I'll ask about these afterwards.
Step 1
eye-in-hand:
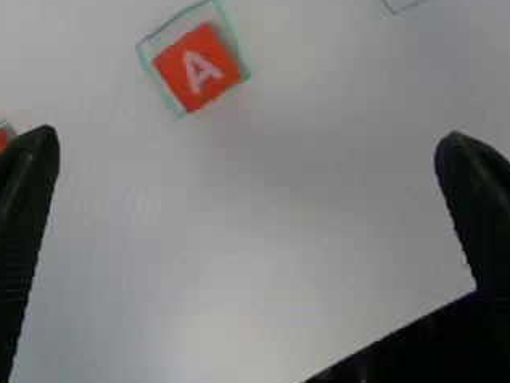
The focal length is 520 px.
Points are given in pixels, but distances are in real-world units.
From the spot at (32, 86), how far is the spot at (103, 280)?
The Euclidean distance from the spot at (32, 86) to the spot at (103, 280) measures 10.4 centimeters.
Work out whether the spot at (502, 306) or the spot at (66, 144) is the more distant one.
Of the spot at (502, 306) and the spot at (66, 144), the one farther from the camera is the spot at (66, 144).
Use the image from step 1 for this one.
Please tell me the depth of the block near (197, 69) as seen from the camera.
The distance between the lens and the block near (197, 69) is 22.4 centimeters.
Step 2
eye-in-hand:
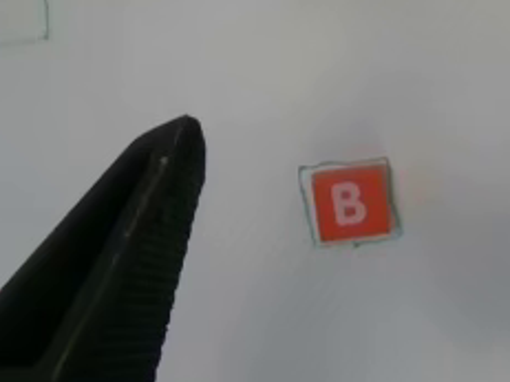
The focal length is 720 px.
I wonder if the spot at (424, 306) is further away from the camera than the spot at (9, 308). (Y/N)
Y
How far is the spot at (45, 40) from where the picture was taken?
From the lens, the spot at (45, 40) is about 33.3 centimeters away.
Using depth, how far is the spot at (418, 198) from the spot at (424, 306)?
Straight-line distance, the spot at (418, 198) to the spot at (424, 306): 4.9 centimeters.
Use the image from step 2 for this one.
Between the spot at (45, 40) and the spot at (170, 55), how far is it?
The spot at (45, 40) lies at a distance from the spot at (170, 55) of about 5.5 centimeters.
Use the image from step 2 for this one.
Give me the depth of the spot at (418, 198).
From where the picture was taken, the spot at (418, 198) is about 31.0 centimeters away.
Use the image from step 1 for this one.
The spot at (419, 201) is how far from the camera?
The spot at (419, 201) has a depth from the camera of 28.0 centimeters.
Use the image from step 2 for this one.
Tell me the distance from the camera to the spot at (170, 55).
The distance between the camera and the spot at (170, 55) comes out to 32.3 centimeters.
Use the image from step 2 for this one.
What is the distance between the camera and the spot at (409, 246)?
The spot at (409, 246) lies at roughly 31.3 centimeters from the camera.
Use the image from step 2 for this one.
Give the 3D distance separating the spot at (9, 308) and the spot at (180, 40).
The straight-line distance between the spot at (9, 308) and the spot at (180, 40) is 24.4 centimeters.
